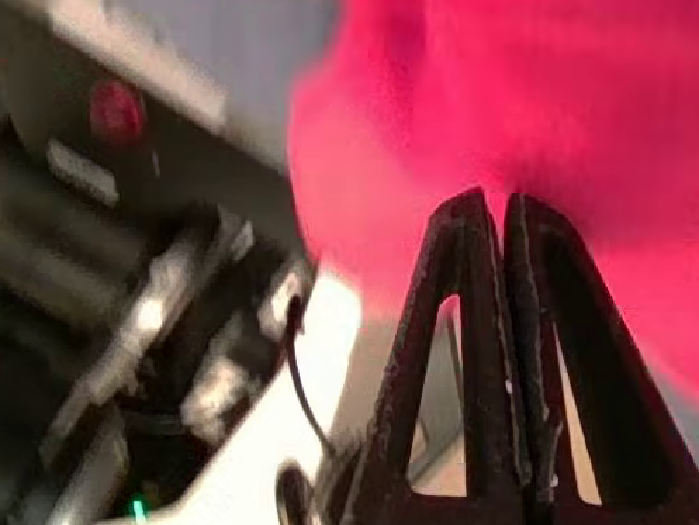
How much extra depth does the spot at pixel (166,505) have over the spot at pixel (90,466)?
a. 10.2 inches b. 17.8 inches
a

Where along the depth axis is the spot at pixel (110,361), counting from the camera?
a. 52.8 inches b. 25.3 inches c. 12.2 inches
b

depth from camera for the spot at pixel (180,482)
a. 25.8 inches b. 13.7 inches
a

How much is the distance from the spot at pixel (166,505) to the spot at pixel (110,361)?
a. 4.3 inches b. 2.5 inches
a

